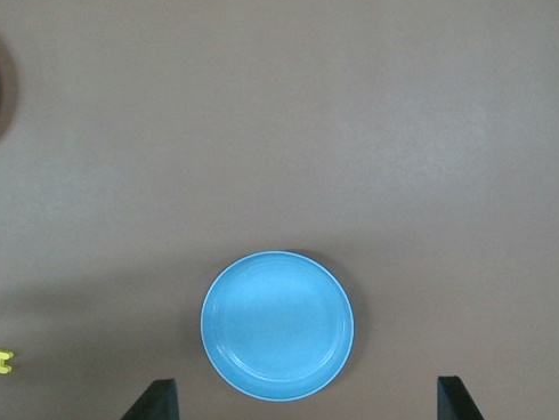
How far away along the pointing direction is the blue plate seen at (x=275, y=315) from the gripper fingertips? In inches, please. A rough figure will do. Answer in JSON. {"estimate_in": 16}
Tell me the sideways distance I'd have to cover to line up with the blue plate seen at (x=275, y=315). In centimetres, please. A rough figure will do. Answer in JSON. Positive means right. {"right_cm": -7}
